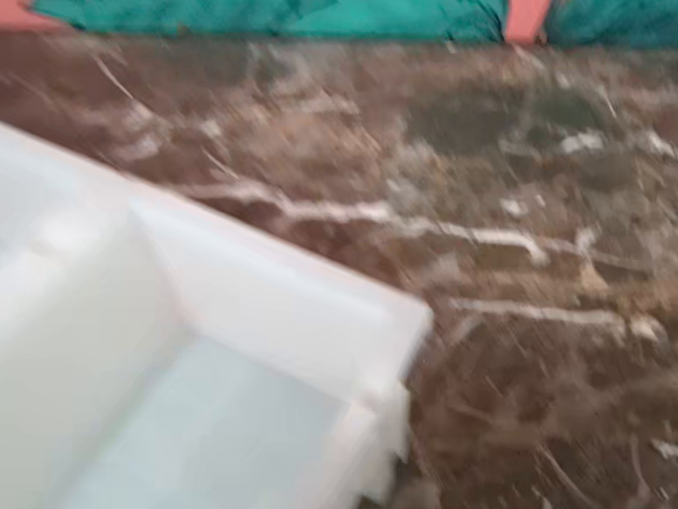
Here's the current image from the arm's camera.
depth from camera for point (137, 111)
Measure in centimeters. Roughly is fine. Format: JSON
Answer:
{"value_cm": 38}
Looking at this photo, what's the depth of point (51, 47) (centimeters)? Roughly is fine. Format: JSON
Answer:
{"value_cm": 42}
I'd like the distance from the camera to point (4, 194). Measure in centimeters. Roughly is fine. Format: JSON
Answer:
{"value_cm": 28}
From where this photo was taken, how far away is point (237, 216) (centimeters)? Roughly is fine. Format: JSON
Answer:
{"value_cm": 32}
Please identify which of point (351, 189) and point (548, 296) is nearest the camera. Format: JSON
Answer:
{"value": "point (548, 296)"}
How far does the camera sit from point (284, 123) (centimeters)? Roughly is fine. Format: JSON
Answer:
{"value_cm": 36}
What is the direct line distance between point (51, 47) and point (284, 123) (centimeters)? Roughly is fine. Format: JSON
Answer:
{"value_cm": 17}
